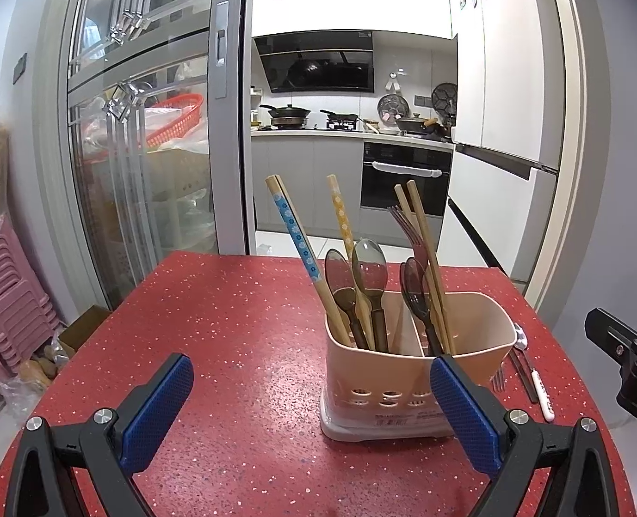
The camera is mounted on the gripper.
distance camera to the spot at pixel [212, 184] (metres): 0.547
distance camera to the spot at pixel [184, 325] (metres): 0.381
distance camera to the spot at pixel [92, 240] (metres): 0.771
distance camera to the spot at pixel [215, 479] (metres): 0.185
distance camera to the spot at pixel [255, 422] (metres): 0.248
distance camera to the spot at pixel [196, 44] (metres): 0.424
